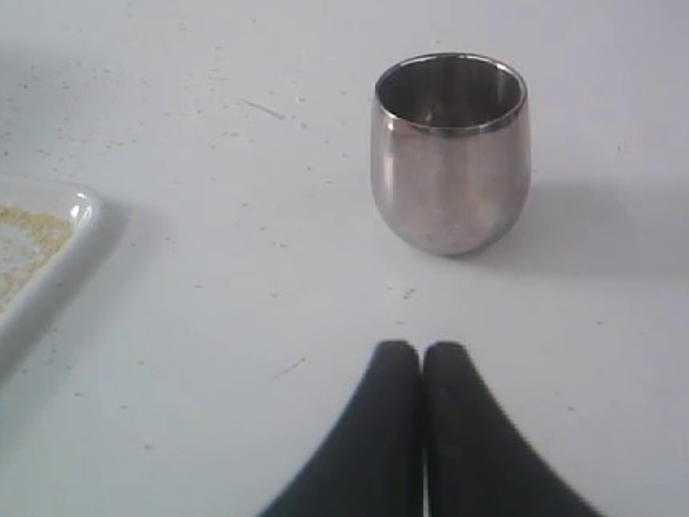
Width of the cup near 451,157 please.
A) 3.2 cm B) 1.4 cm C) 6.9 cm
Answer: C
